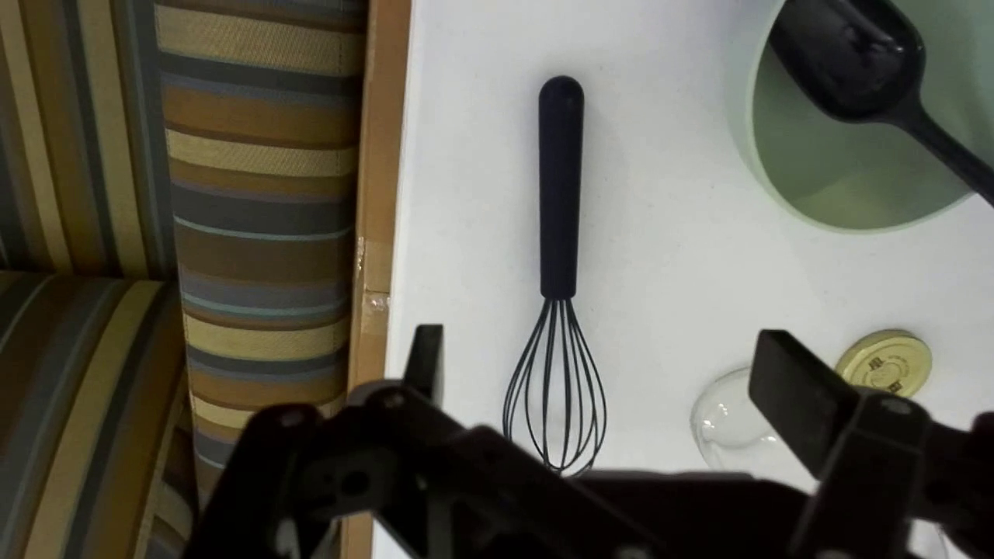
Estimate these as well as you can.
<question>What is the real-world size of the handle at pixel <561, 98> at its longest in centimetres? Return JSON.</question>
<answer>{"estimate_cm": 13.0}</answer>
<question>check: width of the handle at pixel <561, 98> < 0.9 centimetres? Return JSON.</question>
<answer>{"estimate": false}</answer>
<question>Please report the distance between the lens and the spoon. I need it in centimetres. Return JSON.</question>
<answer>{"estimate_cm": 26.8}</answer>
